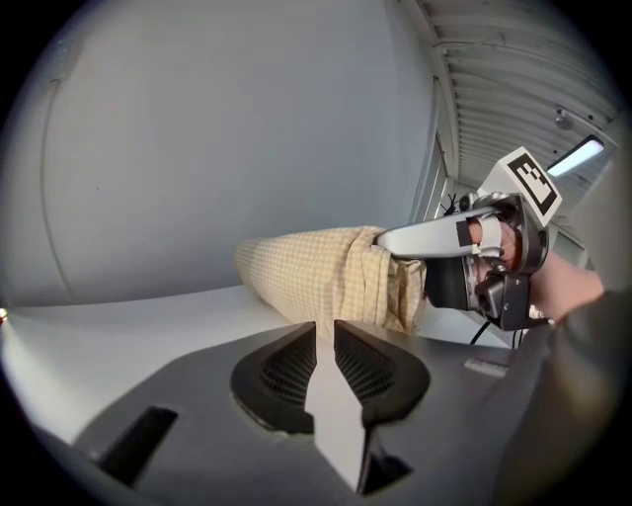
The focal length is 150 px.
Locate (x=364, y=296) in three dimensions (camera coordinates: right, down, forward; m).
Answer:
(0.038, 0.038, 0.119)

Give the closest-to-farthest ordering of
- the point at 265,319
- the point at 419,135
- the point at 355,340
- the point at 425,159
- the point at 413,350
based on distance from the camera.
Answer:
the point at 413,350 < the point at 355,340 < the point at 265,319 < the point at 419,135 < the point at 425,159

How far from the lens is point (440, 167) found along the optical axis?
2324 mm

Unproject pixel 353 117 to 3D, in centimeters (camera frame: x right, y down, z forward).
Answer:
(11.9, -48.1, 42.0)

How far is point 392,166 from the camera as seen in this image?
72.6 centimetres

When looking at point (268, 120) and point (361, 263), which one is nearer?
point (361, 263)

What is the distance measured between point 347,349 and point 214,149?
39.1 cm

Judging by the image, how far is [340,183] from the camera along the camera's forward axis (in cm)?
51.5

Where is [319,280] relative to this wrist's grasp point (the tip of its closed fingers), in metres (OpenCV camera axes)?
(-0.008, -0.027, 0.024)

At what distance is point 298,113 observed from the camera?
30.8 cm

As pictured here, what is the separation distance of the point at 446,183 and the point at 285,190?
471.6 centimetres

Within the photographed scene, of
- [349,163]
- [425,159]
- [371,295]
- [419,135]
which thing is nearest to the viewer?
[371,295]

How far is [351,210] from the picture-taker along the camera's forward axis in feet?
2.034

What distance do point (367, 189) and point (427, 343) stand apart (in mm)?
695

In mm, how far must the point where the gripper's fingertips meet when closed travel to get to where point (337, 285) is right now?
31

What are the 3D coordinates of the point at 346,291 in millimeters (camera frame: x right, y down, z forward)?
(24, 35, 129)

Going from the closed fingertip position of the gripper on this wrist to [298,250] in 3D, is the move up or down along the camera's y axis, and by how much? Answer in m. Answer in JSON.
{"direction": "up", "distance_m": 0.055}

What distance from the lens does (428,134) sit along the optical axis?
983 millimetres

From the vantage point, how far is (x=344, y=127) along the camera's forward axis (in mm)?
419

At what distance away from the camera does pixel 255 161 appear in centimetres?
30.2

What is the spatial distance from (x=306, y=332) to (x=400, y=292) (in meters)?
0.091

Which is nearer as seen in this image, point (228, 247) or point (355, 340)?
point (355, 340)

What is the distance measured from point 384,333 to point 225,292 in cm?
29.1

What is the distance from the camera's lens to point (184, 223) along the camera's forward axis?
9.84 inches

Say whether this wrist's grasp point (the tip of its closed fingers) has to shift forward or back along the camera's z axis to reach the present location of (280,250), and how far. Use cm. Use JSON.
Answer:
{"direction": "forward", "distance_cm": 6.4}

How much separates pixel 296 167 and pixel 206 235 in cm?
28.9

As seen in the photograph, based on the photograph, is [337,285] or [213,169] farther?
[213,169]
